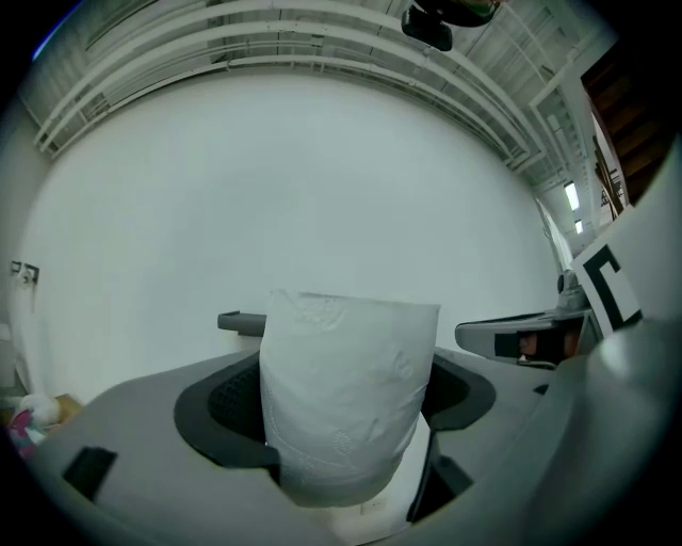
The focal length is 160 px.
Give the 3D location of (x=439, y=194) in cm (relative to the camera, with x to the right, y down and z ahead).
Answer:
(37.7, -29.7, 52.7)

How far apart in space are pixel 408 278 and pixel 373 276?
4.02 inches

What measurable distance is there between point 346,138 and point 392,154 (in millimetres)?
182

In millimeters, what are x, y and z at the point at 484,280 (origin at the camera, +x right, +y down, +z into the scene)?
(548, 34, 498)

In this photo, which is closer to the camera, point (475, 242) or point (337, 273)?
point (337, 273)

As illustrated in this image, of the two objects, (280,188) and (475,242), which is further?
(475,242)

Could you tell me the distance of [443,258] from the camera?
453 mm

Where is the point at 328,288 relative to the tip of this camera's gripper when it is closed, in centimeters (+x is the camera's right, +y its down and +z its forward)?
(-3.6, -1.7, 24.6)

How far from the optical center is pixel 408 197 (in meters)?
0.472

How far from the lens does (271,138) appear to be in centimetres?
41.5

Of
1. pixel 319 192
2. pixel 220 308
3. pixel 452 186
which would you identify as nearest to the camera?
pixel 220 308

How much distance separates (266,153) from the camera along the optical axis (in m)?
0.397

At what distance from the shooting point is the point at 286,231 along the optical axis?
1.182 ft

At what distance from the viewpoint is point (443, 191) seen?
54.1 cm

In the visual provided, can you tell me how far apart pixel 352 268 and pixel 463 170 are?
83.1cm

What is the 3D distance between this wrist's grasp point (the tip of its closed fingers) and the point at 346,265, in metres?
0.275

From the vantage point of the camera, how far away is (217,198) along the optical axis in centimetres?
33.9

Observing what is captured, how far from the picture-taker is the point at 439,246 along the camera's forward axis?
458 mm

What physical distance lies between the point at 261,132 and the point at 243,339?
63.5cm

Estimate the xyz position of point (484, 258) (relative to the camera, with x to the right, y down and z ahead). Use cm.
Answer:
(57.4, -5.4, 52.1)

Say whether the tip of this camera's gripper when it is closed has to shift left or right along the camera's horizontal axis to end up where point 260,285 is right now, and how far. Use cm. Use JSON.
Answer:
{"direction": "left", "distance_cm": 18.1}

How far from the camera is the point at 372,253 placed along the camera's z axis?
1.301 ft

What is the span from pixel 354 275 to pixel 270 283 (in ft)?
0.623

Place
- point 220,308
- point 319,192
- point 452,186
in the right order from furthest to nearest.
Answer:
point 452,186 → point 319,192 → point 220,308

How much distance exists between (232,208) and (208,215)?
68mm
